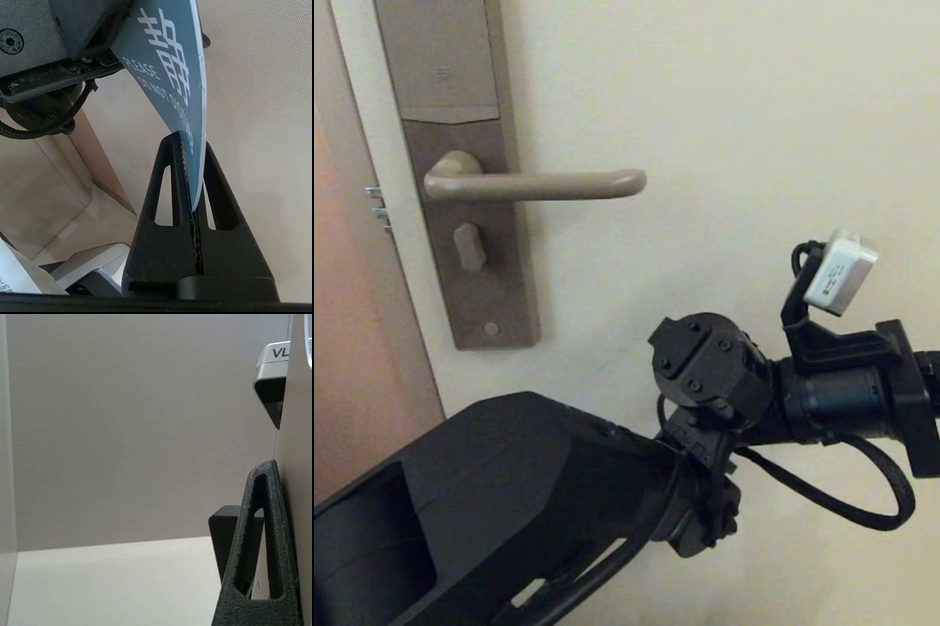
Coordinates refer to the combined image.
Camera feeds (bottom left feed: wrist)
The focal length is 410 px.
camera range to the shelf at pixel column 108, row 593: 93cm
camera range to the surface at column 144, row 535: 115cm
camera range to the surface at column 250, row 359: 107cm
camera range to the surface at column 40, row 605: 90cm
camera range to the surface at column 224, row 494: 117cm
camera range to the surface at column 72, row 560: 106cm
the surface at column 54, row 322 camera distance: 97cm
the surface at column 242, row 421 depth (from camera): 112cm
